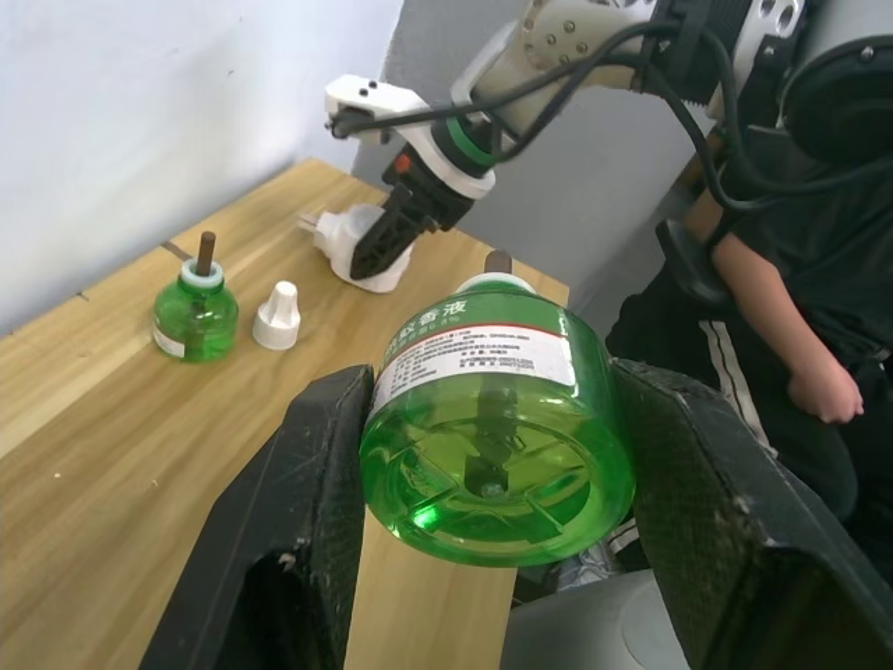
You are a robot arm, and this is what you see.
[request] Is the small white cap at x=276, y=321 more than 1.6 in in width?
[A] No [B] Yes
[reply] A
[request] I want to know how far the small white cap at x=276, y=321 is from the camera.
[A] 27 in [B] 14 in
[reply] B
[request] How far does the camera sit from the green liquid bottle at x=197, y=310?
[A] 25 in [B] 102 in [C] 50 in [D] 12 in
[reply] D
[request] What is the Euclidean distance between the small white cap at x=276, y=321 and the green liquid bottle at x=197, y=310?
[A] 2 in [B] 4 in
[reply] A
